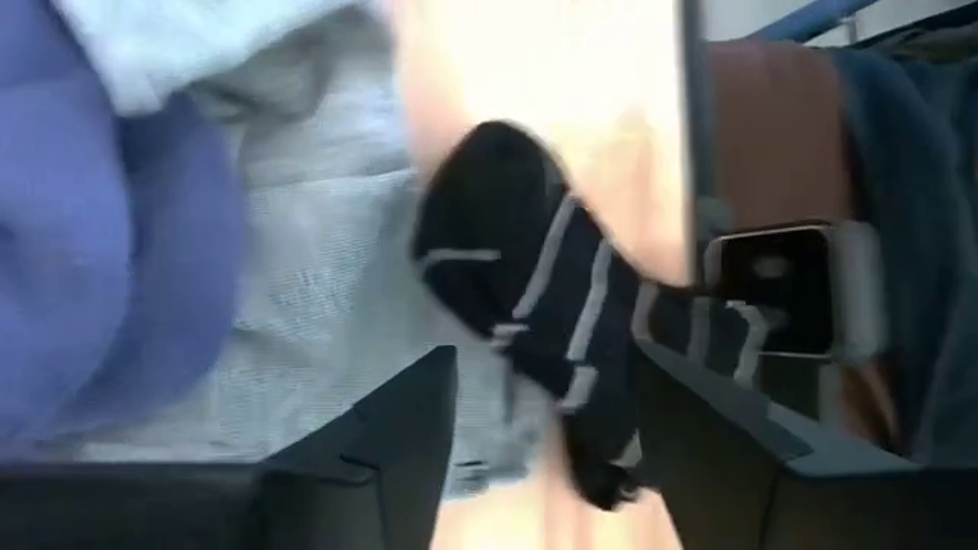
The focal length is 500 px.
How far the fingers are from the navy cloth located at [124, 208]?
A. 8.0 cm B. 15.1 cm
A
